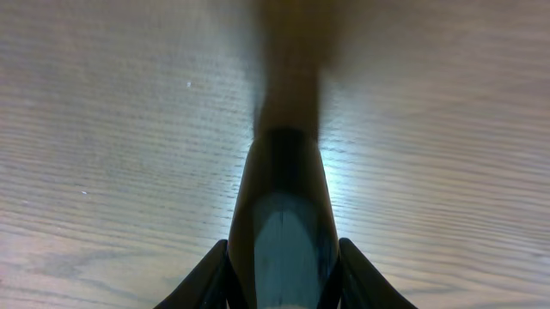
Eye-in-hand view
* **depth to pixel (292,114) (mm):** 135
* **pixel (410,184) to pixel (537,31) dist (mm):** 85
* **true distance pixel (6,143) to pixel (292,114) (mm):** 156
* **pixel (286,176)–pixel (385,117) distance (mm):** 70
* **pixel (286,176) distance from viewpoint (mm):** 90
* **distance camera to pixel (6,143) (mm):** 150
